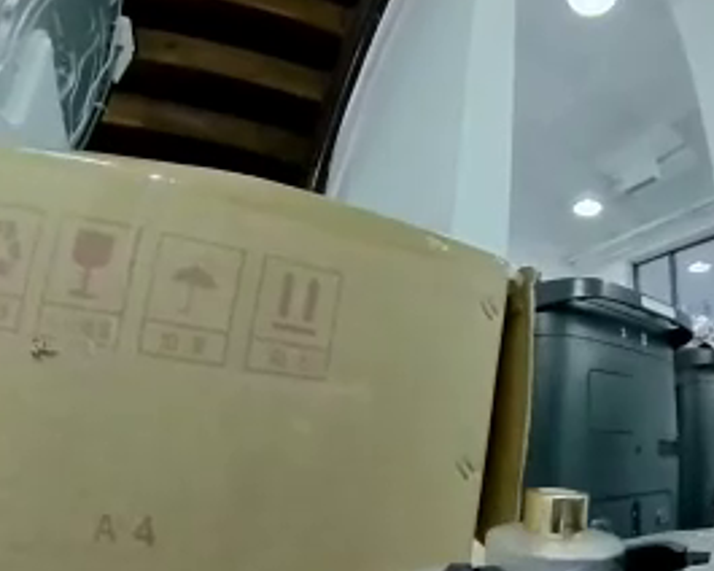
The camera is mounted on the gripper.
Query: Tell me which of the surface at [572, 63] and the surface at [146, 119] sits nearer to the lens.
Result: The surface at [146, 119]
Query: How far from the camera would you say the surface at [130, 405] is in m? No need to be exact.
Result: About 0.2 m
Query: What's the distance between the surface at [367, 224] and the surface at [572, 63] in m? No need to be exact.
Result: About 5.2 m
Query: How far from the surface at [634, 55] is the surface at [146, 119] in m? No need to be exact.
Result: About 4.8 m
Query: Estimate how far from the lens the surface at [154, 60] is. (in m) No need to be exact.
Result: About 1.5 m
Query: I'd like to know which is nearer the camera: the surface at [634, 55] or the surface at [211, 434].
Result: The surface at [211, 434]
